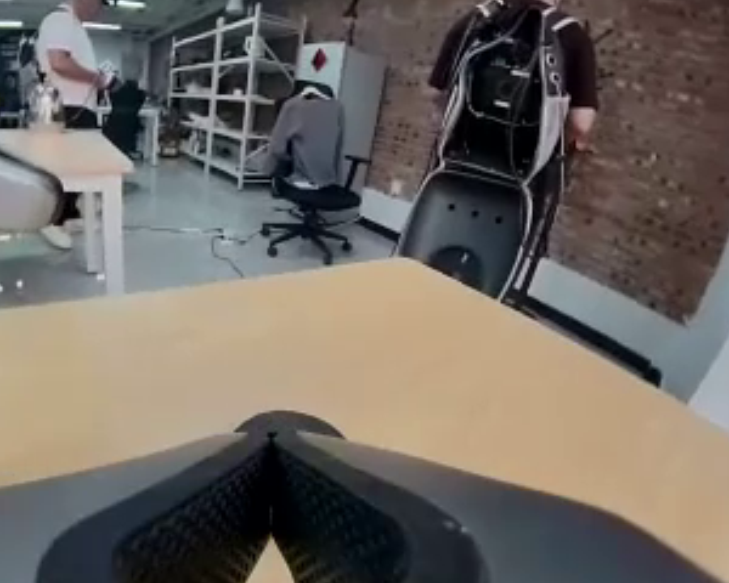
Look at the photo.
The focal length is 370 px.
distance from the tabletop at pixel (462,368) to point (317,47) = 3.10 metres
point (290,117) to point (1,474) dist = 2.52 metres
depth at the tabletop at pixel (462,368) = 0.36 metres
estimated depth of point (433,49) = 2.67 metres
